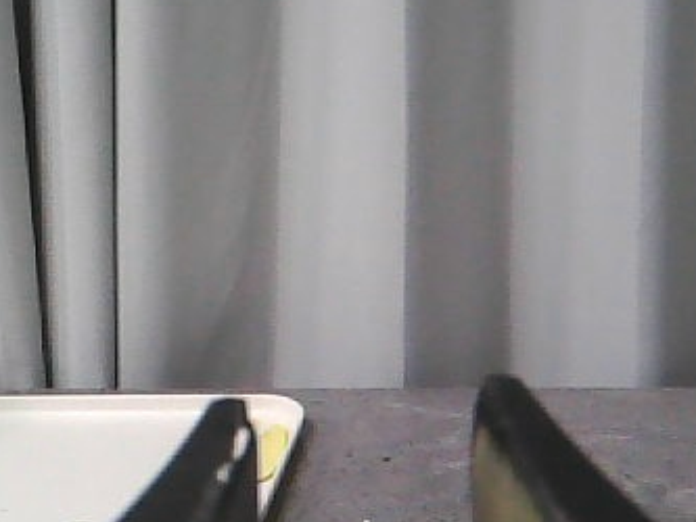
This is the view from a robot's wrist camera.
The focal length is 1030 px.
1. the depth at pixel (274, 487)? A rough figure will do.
60 cm.
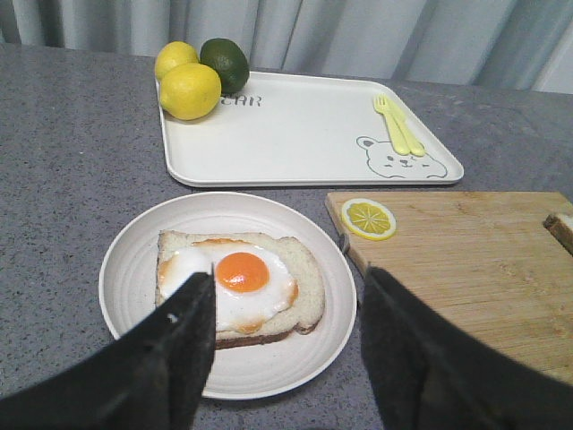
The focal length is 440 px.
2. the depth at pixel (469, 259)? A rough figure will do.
44 cm.
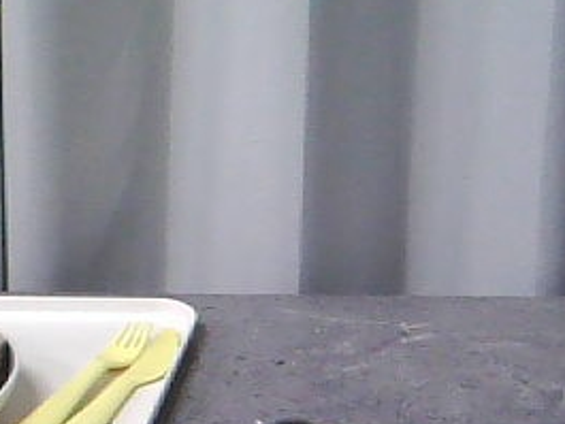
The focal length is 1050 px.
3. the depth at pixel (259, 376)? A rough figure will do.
63 cm.
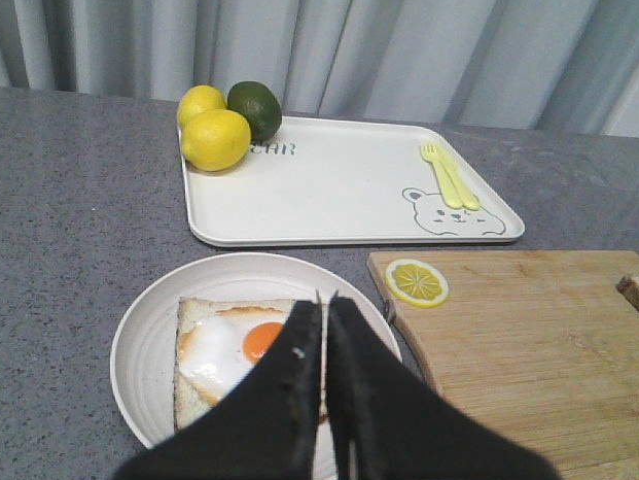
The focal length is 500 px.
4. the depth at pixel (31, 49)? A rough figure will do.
61 cm.
